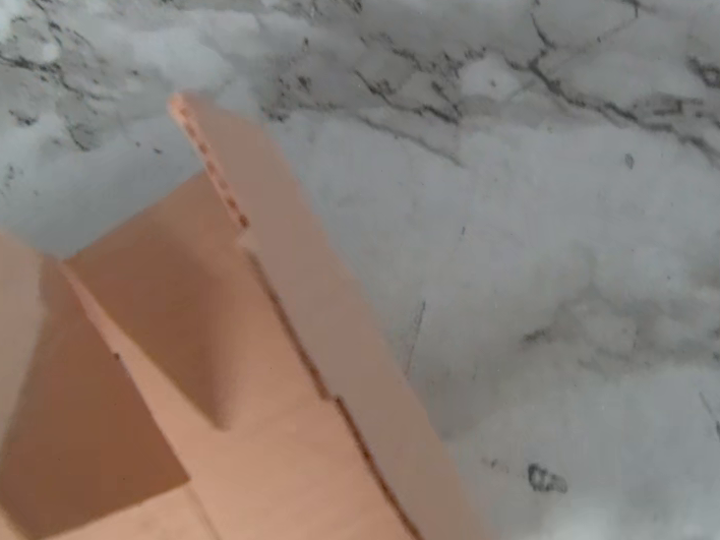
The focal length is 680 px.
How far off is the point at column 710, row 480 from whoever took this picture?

0.13 m

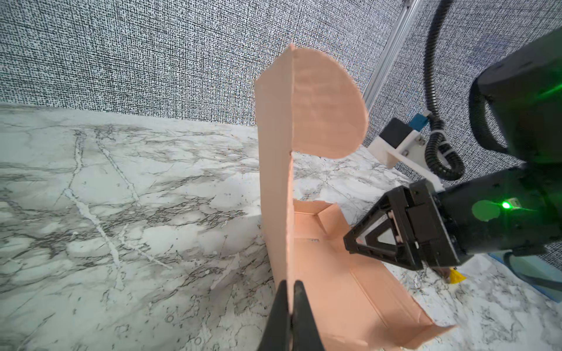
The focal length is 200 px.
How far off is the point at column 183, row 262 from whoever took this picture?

0.21 m

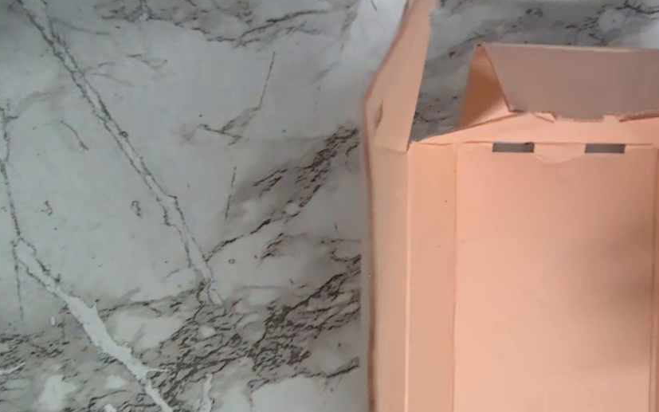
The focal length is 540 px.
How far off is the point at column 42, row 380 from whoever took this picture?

0.22 m

